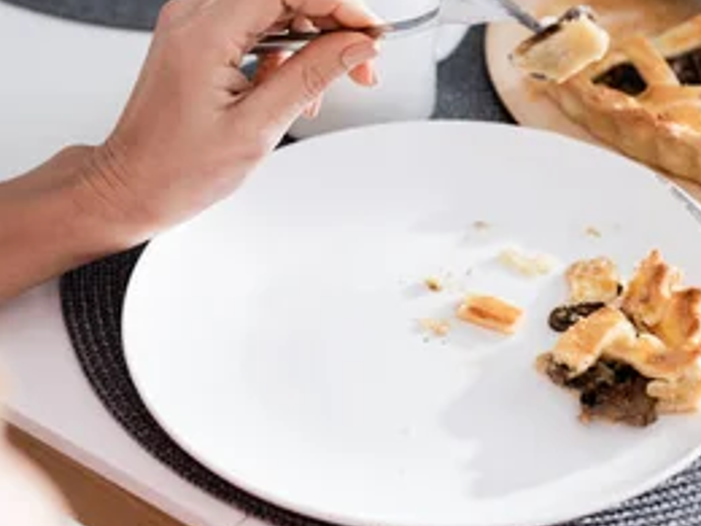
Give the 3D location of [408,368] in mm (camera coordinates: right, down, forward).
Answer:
(33, 60, 1006)

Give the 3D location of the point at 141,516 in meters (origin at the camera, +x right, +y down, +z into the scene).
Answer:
(-0.12, 0.14, 0.99)

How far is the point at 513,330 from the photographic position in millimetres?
1020

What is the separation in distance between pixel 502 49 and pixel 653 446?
16.2 inches

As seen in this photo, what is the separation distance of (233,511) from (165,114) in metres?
0.26

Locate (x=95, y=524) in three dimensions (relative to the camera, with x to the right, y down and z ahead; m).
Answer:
(-0.15, 0.15, 1.03)

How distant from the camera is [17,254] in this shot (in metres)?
1.06

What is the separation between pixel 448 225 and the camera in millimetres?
1103

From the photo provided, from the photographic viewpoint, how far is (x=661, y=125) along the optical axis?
1.12 m

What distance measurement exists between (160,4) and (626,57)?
1.22 feet

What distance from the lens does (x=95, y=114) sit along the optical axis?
1.26 metres

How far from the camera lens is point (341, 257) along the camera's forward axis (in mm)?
1083

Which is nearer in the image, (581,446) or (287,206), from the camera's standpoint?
(581,446)

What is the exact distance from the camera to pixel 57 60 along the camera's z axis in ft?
4.32

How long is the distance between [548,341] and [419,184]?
0.16 m

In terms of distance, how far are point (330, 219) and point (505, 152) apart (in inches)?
4.9

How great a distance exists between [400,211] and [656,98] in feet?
0.65

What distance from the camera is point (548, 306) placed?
1041 mm

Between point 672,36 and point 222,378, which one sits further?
point 672,36

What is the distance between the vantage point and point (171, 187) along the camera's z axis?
3.48ft
